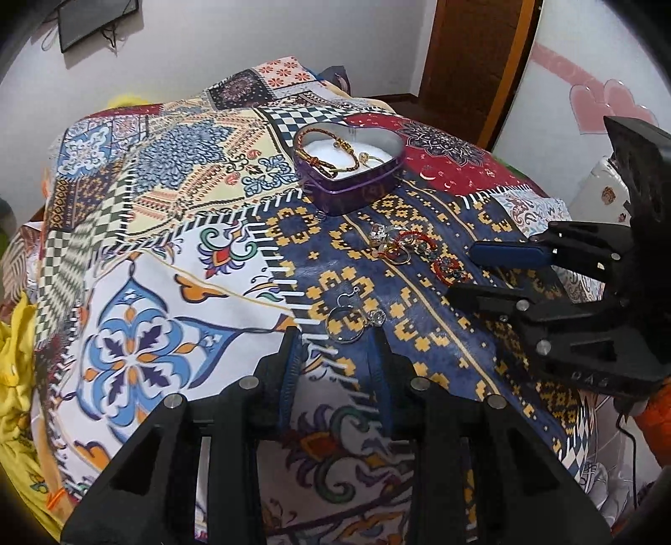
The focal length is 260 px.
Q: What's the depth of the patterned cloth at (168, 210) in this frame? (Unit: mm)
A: 184
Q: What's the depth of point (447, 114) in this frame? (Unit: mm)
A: 1597
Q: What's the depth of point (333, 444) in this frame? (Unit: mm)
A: 86
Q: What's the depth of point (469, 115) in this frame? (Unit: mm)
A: 1433
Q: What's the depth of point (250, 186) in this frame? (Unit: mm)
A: 214
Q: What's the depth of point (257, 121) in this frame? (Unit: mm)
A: 261
